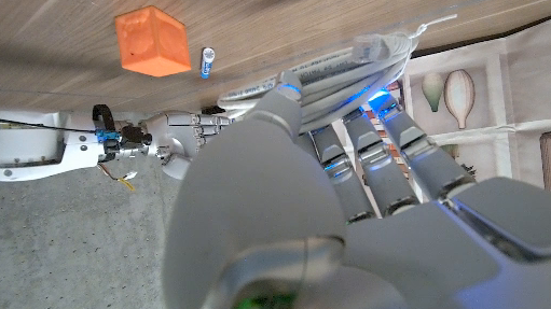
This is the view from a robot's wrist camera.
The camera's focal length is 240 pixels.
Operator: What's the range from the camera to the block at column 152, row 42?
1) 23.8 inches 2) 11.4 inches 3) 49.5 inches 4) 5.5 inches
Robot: 2
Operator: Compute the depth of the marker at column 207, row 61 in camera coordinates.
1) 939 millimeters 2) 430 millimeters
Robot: 2
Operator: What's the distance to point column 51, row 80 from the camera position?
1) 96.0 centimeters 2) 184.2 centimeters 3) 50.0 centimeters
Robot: 3
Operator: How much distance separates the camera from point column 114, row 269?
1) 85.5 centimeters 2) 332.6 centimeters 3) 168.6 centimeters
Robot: 1
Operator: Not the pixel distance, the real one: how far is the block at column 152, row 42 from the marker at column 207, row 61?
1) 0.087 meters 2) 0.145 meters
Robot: 2
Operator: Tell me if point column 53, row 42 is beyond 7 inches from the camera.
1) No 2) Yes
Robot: 2
